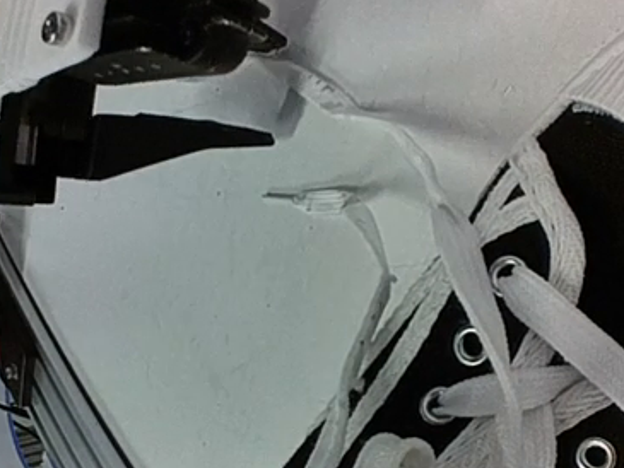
Tell which is farther away: the point at x=298, y=142 or the point at x=390, y=60.

The point at x=298, y=142

How far is the point at x=270, y=190 from the point at x=308, y=166, in meters? Round it.

0.02 m

Work out how far the point at x=48, y=94 is from the camera's viewpoint. (in meters) Round it.

0.16 m

Guess how far the point at x=270, y=190 is from the lens. (in meters) Round it.

0.24 m

